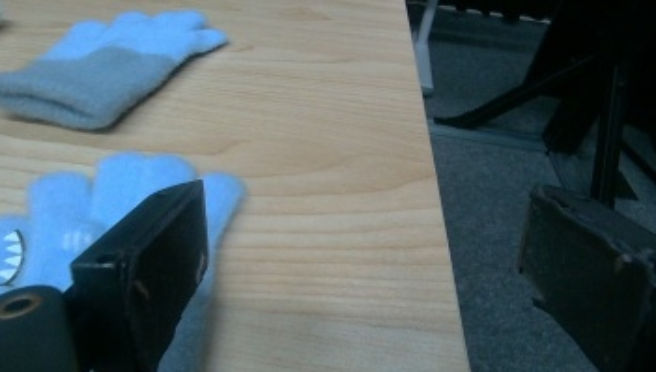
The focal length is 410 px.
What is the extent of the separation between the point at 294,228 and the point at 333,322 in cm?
4.0

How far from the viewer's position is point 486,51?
1.717 meters

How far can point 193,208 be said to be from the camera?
0.288ft

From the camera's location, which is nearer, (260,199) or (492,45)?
(260,199)

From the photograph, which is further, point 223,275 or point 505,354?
point 505,354

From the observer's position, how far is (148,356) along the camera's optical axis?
6.8 centimetres

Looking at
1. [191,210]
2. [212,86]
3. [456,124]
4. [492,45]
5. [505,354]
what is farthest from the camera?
[492,45]

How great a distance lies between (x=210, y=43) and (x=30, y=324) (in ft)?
0.717

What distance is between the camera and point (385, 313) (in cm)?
13.5

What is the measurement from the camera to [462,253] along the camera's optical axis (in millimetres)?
932

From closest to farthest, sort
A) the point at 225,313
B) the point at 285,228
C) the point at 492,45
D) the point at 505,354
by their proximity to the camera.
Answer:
the point at 225,313
the point at 285,228
the point at 505,354
the point at 492,45

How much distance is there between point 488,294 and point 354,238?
80.5 centimetres

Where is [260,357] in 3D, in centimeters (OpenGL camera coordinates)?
(-2.0, -5.1, -12.0)

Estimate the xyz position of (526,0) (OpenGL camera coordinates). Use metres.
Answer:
(0.918, 0.858, -1.883)

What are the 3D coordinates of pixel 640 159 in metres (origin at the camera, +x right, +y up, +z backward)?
(0.901, 0.075, -1.176)

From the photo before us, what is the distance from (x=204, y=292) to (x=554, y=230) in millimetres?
101

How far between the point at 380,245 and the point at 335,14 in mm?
223

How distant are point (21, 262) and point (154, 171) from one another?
53mm

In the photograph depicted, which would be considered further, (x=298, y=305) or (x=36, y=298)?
(x=298, y=305)

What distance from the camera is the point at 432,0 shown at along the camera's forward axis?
146.3 centimetres

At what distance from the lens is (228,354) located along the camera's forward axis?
0.391 feet

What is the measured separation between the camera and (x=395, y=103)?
22.9 centimetres

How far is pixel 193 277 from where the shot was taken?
0.291 feet
